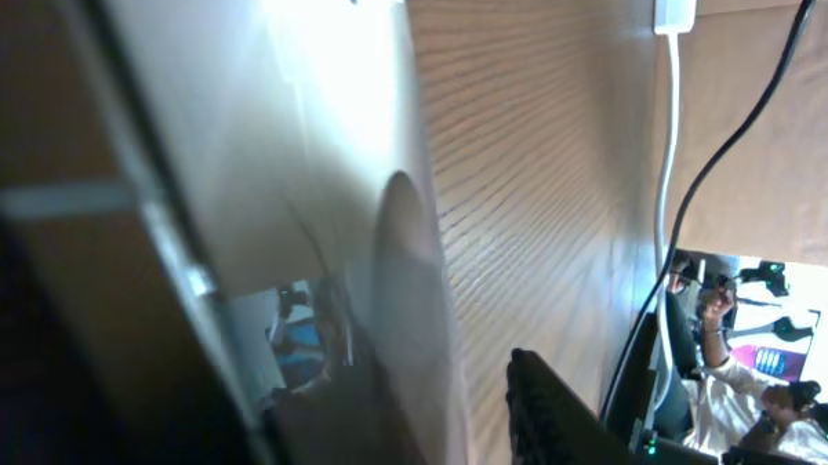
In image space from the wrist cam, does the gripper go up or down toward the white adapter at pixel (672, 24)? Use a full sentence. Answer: The gripper, to aim squarely at the white adapter at pixel (672, 24), must move in the image up.
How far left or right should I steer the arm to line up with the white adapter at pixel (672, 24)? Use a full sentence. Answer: The arm's lateral step to align the jaws with the white adapter at pixel (672, 24) is 0.184 meters right.
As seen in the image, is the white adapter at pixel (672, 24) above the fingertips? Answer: Yes.
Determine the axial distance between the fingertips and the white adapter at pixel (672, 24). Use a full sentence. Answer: The fingertips would draw level with the white adapter at pixel (672, 24) after a forward move of 0.322 meters.
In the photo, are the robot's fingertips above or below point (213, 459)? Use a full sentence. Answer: In the photo, the robot's fingertips are above point (213, 459).
